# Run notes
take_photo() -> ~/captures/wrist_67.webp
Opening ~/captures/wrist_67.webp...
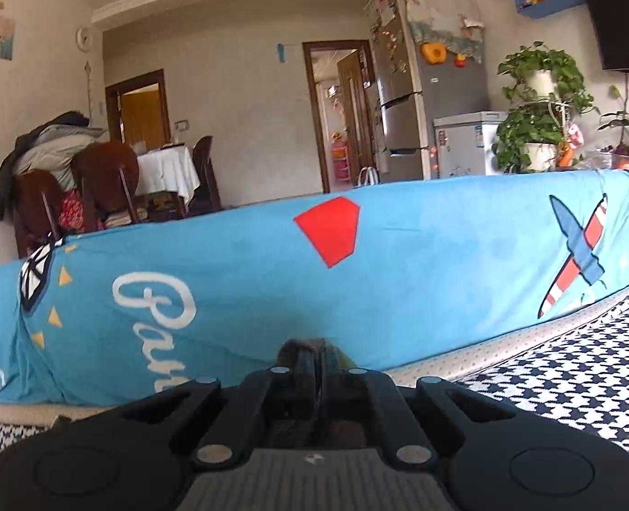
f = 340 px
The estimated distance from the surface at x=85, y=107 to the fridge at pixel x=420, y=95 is 2.6 m.
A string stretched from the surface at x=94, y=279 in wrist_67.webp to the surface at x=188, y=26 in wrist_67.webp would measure 4.4 m.
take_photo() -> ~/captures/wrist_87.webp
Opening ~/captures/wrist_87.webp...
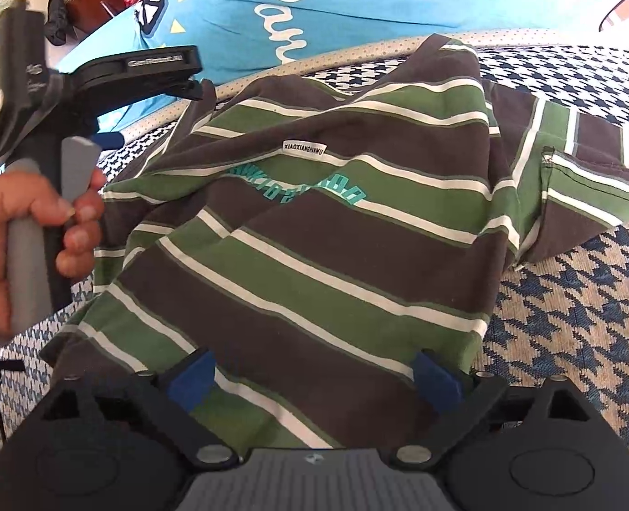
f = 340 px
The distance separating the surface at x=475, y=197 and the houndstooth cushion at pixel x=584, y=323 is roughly 0.1 m.
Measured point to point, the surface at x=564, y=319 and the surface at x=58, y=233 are 0.3 m apart.
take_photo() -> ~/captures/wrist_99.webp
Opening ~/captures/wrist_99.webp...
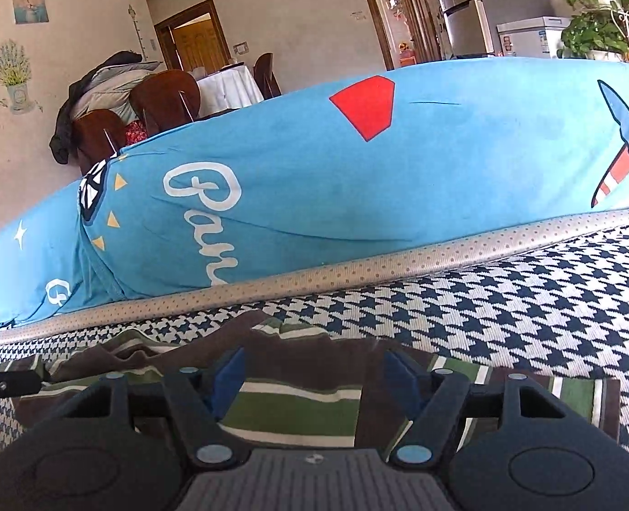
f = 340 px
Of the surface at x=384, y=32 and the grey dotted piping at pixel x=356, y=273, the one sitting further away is the surface at x=384, y=32.
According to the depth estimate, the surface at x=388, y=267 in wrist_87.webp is 0.2 m from the camera.
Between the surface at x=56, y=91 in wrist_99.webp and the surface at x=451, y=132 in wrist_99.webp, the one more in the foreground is the surface at x=451, y=132 in wrist_99.webp.
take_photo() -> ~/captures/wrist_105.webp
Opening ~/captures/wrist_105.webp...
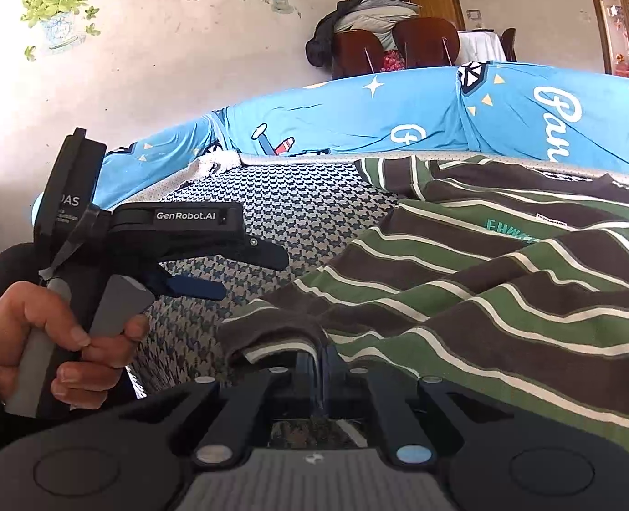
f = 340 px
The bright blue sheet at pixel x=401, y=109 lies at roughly 0.6 m from the camera.
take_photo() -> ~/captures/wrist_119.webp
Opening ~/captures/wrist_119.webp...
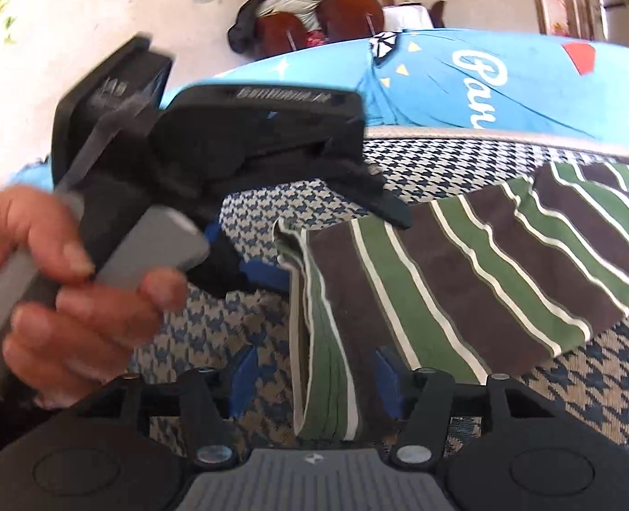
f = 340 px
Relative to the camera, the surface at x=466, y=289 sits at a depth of 0.2 m.
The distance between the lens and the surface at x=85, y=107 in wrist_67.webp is 2.2 m.
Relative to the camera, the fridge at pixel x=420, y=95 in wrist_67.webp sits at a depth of 1.9 m.
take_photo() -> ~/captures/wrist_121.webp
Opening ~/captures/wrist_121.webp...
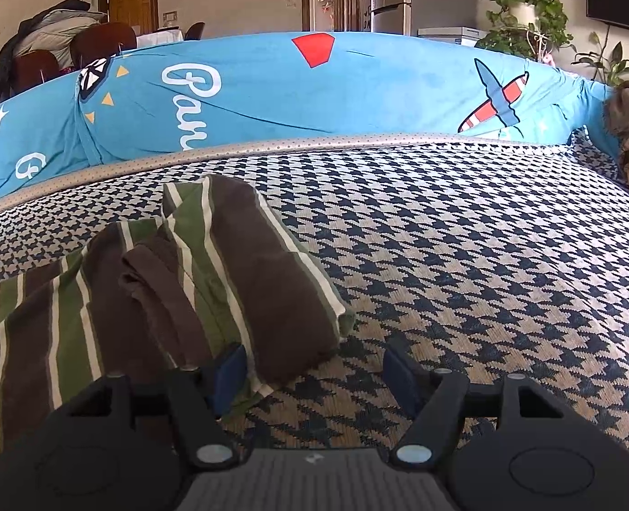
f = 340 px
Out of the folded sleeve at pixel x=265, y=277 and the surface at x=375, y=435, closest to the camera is the surface at x=375, y=435.
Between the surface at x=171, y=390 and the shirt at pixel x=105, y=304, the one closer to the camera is the surface at x=171, y=390.
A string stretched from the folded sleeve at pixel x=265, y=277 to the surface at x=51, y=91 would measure 0.5 m.
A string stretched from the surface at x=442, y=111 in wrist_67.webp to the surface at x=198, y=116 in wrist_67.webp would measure 2.9 m.
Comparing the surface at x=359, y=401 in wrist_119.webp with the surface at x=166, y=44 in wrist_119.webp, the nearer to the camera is the surface at x=359, y=401 in wrist_119.webp.
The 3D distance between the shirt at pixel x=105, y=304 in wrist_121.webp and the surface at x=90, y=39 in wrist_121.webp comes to 1.7 m.
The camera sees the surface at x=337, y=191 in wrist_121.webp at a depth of 0.3 m.
